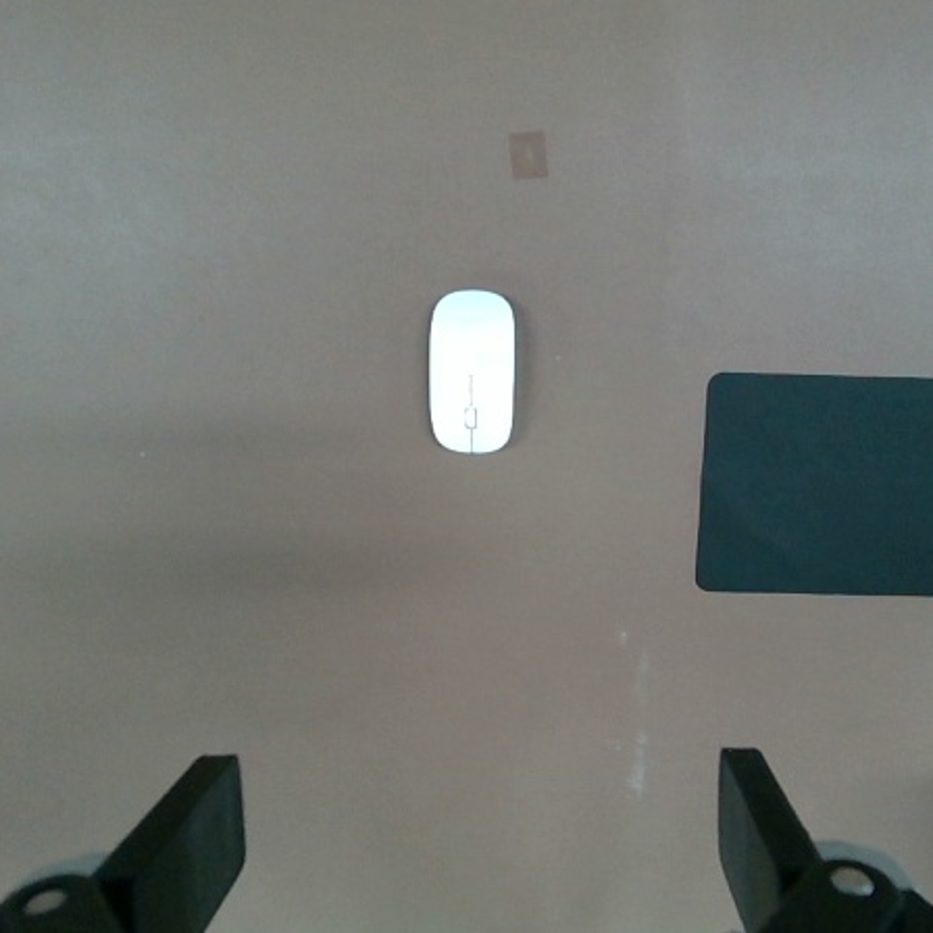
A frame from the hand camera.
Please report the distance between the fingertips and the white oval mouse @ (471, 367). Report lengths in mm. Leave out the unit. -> 411
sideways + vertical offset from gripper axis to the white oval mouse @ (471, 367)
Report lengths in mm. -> left by 34, then up by 92
